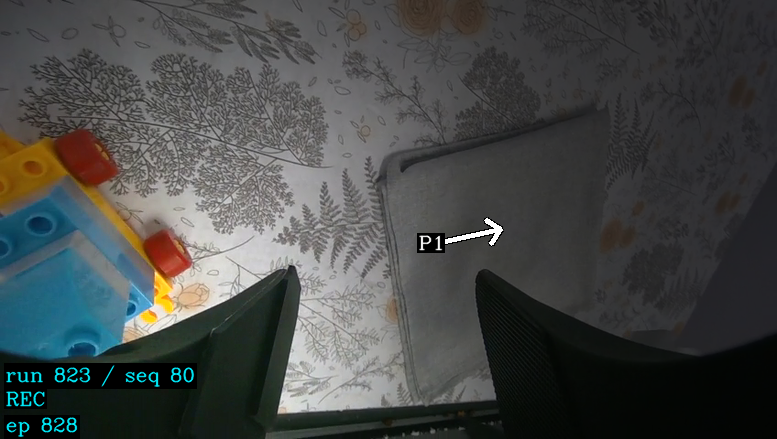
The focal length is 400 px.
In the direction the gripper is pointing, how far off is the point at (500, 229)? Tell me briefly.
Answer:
About 15.6 cm, forward only.
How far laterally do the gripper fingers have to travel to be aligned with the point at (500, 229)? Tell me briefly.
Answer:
10.6 cm to the right or so.
